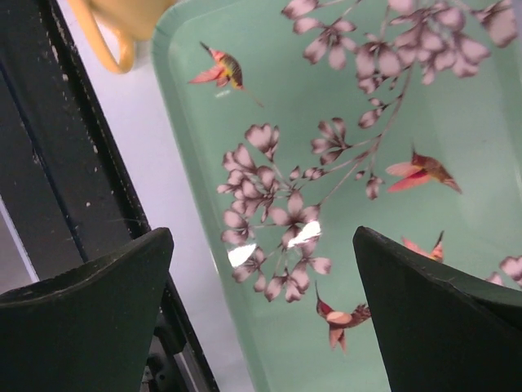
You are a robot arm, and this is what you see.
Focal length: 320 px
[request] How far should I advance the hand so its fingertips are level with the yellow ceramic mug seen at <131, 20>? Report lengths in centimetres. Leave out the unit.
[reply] 20.5
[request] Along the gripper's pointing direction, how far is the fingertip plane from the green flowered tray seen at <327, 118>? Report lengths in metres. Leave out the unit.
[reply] 0.164
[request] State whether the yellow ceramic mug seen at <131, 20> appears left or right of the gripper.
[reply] left
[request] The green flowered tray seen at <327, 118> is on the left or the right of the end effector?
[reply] right
